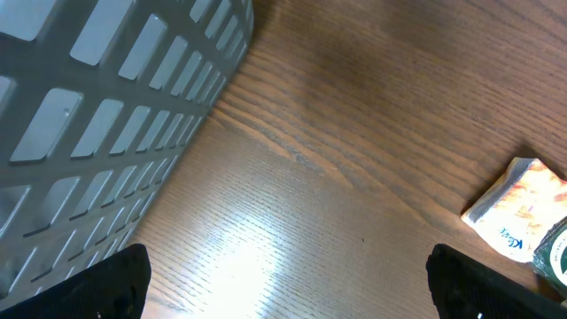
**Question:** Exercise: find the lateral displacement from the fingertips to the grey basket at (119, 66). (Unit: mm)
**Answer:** left by 59

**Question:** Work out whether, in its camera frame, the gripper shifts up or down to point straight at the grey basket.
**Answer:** up

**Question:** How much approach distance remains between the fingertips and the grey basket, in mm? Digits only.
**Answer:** 36

